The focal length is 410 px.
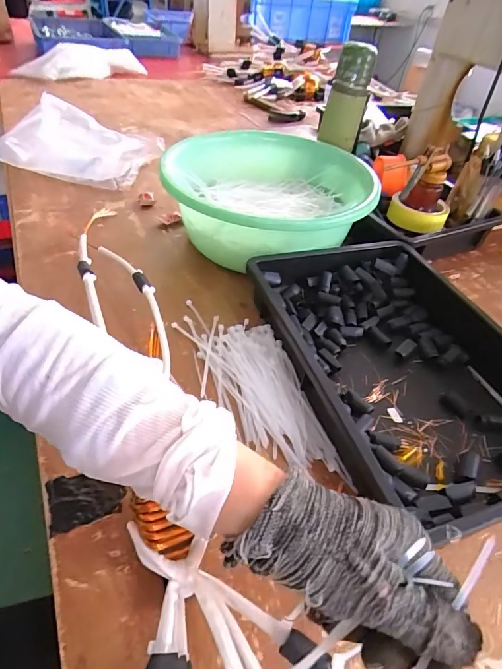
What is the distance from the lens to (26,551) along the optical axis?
998 millimetres

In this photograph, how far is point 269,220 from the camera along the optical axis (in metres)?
0.486

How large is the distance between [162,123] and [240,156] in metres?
0.447

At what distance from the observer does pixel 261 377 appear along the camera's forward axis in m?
0.439

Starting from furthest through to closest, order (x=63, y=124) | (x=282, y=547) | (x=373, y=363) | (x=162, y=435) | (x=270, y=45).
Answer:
(x=270, y=45)
(x=63, y=124)
(x=373, y=363)
(x=162, y=435)
(x=282, y=547)

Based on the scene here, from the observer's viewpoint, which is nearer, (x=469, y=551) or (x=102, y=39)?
(x=469, y=551)

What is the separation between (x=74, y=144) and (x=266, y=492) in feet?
2.514

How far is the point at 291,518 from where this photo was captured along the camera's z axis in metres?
0.195

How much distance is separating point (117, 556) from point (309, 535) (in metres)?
0.195

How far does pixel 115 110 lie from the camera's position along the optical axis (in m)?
1.017

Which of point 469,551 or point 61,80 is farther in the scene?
point 61,80

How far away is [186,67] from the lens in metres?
1.427

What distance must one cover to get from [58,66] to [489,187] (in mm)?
1156

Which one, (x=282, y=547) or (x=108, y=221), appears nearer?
(x=282, y=547)

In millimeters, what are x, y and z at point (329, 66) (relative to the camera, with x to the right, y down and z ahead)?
(243, -832, 1276)

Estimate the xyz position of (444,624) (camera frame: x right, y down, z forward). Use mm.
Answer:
(89, 134, 190)

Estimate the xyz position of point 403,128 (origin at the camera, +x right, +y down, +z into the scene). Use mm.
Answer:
(327, -444, 885)

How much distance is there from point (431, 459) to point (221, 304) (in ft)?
1.026

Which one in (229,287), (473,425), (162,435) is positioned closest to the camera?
(162,435)

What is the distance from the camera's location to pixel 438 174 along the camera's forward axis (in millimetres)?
645

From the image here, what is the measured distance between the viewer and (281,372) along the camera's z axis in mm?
445

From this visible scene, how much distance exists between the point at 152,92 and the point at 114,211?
0.680 metres

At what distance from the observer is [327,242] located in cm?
55.7
